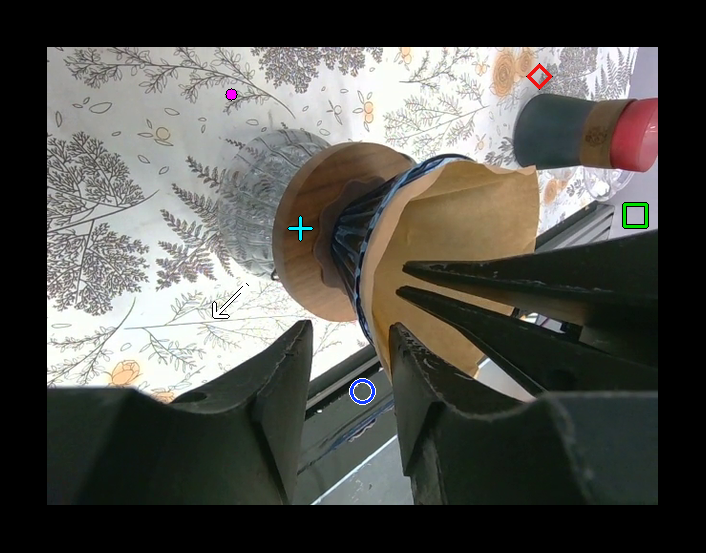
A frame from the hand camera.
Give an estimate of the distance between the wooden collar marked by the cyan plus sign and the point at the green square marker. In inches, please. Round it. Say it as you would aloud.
thirty-two inches
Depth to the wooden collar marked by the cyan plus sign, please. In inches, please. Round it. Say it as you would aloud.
seven inches
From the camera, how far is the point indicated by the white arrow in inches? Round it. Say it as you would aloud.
eleven inches
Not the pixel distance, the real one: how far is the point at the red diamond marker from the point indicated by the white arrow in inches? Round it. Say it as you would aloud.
eighteen inches
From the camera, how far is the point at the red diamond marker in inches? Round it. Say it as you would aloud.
eighteen inches
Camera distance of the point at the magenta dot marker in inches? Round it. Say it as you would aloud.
nine inches
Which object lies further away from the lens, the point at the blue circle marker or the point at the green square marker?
the point at the green square marker
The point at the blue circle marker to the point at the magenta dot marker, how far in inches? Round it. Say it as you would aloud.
thirteen inches
